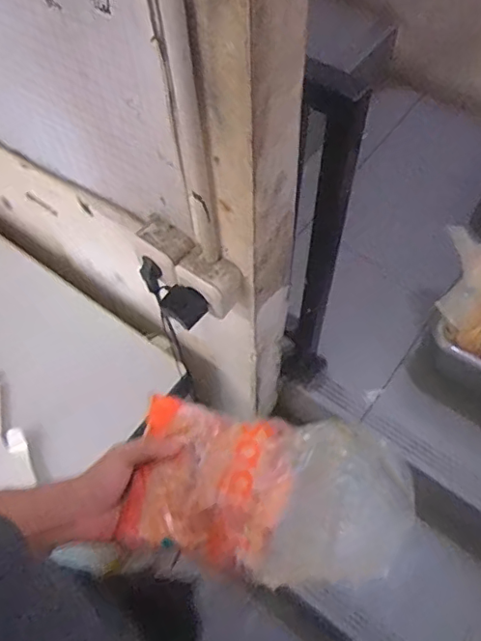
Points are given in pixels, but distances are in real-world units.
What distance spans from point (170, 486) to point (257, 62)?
0.402 metres

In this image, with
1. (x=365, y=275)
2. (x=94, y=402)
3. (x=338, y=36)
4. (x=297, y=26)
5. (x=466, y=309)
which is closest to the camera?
(x=297, y=26)

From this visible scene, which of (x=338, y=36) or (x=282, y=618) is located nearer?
(x=282, y=618)

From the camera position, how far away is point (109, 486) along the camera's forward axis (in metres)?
0.549

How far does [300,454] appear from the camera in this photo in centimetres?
55.4

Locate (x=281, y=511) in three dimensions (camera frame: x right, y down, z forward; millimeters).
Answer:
(40, 186, 538)

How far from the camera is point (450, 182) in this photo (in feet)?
5.456

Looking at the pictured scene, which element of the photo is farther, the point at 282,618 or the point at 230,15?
the point at 282,618

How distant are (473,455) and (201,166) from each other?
0.898 m

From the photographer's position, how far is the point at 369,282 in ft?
4.301

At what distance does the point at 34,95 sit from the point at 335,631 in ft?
3.944

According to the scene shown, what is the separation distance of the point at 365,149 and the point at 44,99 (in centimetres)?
111.0

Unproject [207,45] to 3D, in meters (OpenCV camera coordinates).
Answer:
(-0.028, -0.233, 0.459)

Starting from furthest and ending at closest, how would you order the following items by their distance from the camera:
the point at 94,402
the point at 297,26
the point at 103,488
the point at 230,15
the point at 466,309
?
the point at 94,402 > the point at 466,309 > the point at 103,488 > the point at 297,26 > the point at 230,15

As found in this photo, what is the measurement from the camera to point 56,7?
54.6 centimetres

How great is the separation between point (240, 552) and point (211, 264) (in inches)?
14.32

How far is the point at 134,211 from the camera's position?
31.71 inches

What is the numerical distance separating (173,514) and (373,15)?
1.526 meters

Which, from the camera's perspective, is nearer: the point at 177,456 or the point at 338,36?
the point at 177,456

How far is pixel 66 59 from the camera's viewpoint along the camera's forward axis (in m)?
0.607

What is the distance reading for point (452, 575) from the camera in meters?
1.150

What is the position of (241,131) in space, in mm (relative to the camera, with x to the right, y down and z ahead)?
(2, -183, 525)

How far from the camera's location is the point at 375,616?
1189mm
